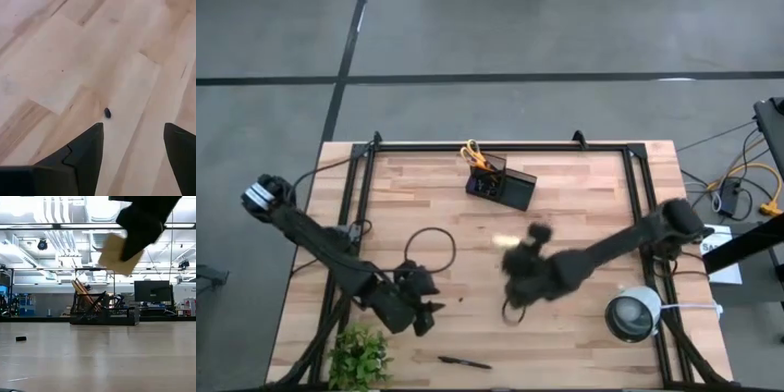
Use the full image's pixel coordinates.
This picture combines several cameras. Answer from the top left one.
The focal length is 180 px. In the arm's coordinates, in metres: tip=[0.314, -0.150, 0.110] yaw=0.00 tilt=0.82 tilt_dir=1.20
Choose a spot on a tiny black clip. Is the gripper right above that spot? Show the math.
Tiny black clip: at (107, 112)
Where the gripper would land: (94, 149)
Gap right in the picture ≈ 0.014 m
Gap up in the picture ≈ 0.046 m
Picture right, in the arm's axes = (cos(yaw), sin(yaw)) = (cos(0.00), sin(0.00)) = (1.000, 0.000)
Picture up, in the arm's axes = (-sin(yaw), cos(yaw)) = (0.000, 1.000)
Move = gap right × picture right + gap up × picture up = 0.014 × (1.000, 0.000) + 0.046 × (0.000, 1.000) = (0.014, 0.046) m
New position = tip + move = (0.314, -0.150) + (0.014, 0.046) = (0.328, -0.104) m
Length of the move = √(0.014² + 0.046²) = 0.048 m
Lined up (within 0.02 m)? 0.048 ≥ 0.02, so no
